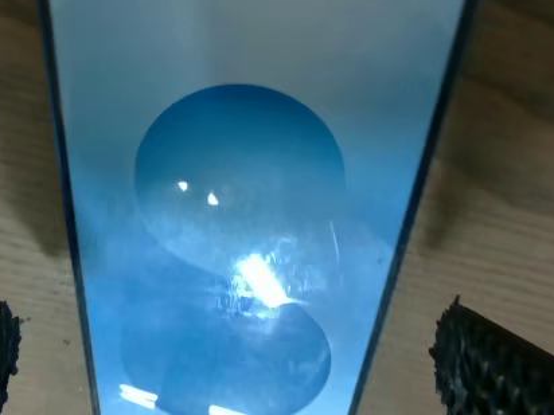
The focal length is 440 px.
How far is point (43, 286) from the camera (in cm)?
11.4
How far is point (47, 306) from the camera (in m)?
0.117
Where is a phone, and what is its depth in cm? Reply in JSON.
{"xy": [254, 50], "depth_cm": 8.5}
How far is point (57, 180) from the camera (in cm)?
10.0
